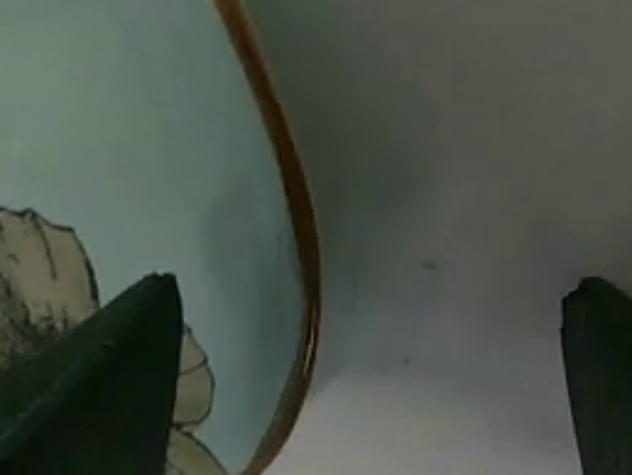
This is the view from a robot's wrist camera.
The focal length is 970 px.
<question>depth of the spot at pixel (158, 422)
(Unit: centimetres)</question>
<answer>13.3 centimetres</answer>
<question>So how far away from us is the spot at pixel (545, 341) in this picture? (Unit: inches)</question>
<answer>6.0 inches</answer>
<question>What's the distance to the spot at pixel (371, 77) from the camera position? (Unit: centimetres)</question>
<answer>13.8 centimetres</answer>
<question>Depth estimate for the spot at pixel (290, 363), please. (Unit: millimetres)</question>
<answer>163 millimetres</answer>
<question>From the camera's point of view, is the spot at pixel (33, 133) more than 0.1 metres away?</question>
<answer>yes</answer>
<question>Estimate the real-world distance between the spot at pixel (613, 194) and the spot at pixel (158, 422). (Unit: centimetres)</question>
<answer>6.9 centimetres</answer>
